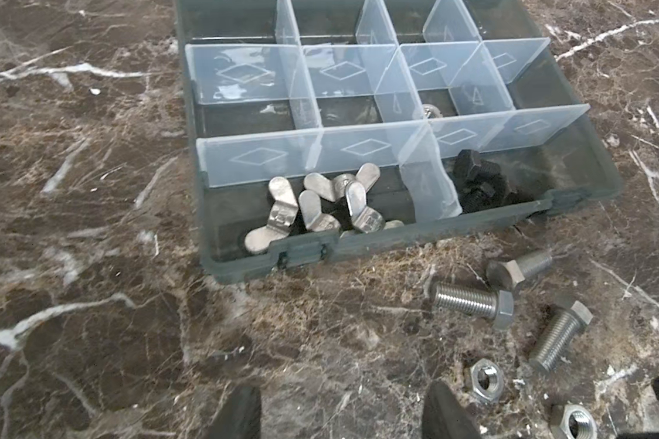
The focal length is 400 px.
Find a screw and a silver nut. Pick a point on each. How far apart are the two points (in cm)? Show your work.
Screw: pixel (479, 303), depth ~ 25.9 cm
Silver nut: pixel (573, 427), depth ~ 25.5 cm
Offset in the image plane ~ 9.5 cm
Depth offset = 25.9 - 25.5 = 0.4 cm
Total distance = sqrt(offset in the image plane**2 + depth offset**2) = sqrt(9.5**2 + 0.4**2) = 9.5 cm
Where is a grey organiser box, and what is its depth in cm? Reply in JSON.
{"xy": [346, 19], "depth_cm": 33.9}
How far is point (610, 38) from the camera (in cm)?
45.5
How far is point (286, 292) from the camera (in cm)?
25.1
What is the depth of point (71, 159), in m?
0.256
